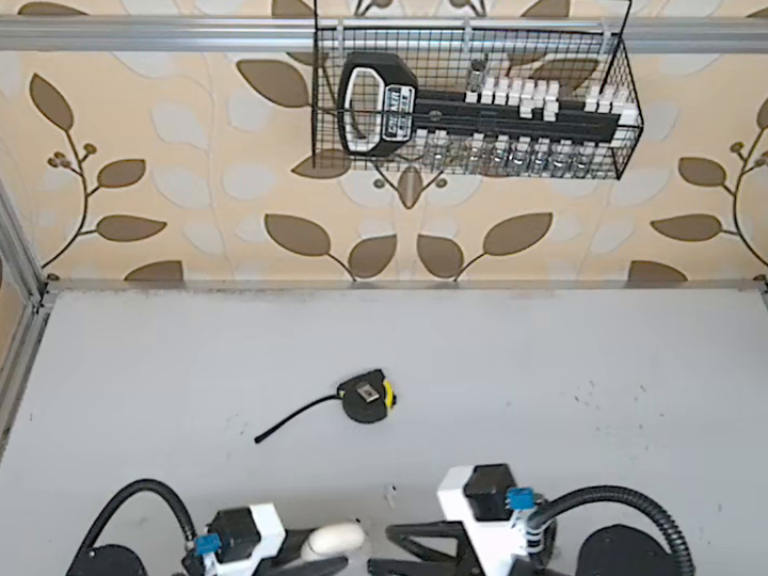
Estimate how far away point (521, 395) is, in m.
1.090
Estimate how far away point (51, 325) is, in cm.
118.9
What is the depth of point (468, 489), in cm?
53.4
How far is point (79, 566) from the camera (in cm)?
56.1
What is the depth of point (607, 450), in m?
1.043
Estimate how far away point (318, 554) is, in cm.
64.7
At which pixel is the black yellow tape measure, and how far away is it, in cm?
(367, 398), 105.1 cm
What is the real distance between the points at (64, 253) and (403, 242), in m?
0.528
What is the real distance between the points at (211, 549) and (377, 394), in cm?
50.4
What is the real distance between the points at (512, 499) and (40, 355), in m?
0.851
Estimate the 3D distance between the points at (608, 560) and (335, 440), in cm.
59.2
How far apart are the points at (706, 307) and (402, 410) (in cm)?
49.8
